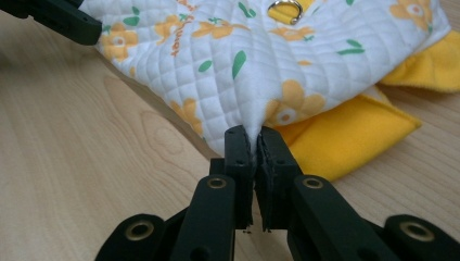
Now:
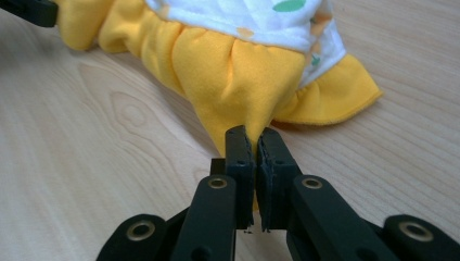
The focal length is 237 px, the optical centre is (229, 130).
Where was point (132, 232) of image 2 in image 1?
on the gripper
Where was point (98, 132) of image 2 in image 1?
[127, 157]
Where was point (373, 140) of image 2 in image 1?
[453, 189]
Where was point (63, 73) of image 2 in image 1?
[86, 85]
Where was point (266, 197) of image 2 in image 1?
on the gripper
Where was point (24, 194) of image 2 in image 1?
[45, 226]
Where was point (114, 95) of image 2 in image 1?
[144, 114]
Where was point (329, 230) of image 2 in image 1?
on the gripper
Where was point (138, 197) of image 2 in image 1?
hidden
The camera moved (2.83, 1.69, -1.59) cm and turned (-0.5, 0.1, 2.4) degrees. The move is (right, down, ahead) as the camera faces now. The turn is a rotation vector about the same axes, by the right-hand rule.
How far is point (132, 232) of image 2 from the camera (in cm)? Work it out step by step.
In image 1: it moves with the camera, so can't triangulate
Estimated depth ≈ 5.5 cm
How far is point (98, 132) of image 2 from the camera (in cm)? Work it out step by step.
In image 1: (127, 157)
Lens distortion: small
Without the rotation = (127, 157) rotated by (0.5, -0.1, -2.4) degrees = (128, 159)
Parallax in x = 128 − 98 = 30 px
Pixels from centre = 128 − 229 = -101 px
Depth = (focal length × move right − pixels from centre × move ahead) ÷ parallax = (237 × 2.83 − (-101) × (-1.59)) ÷ 30 = (670.71 − 160.59) ÷ 30 = 510.12 ÷ 30 = 17.0 cm
